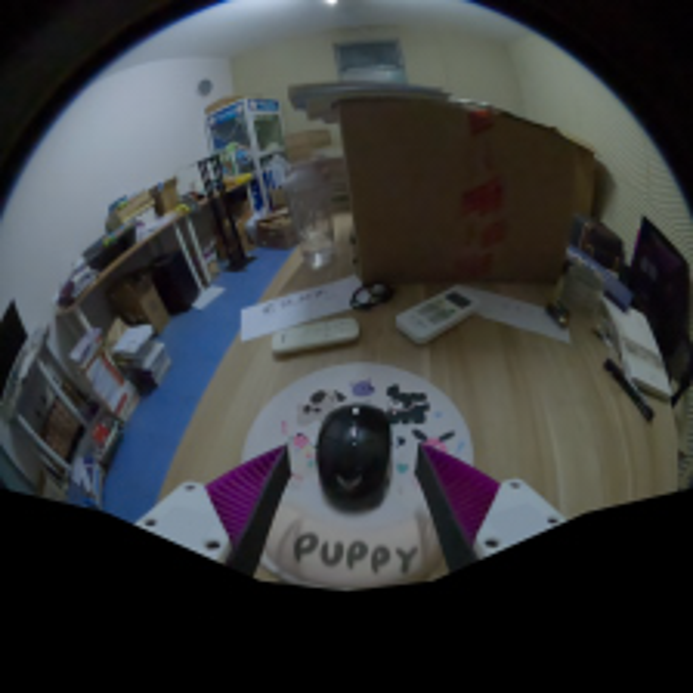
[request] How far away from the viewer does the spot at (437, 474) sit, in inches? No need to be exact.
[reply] 5 in.
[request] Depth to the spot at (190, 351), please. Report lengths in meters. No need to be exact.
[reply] 1.54 m.
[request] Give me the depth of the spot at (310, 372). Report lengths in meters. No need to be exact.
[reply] 0.34 m.
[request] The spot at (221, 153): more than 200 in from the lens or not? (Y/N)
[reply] N.
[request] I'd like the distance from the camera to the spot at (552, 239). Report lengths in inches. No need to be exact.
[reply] 14 in.
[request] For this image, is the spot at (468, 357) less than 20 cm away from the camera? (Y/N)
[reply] N.
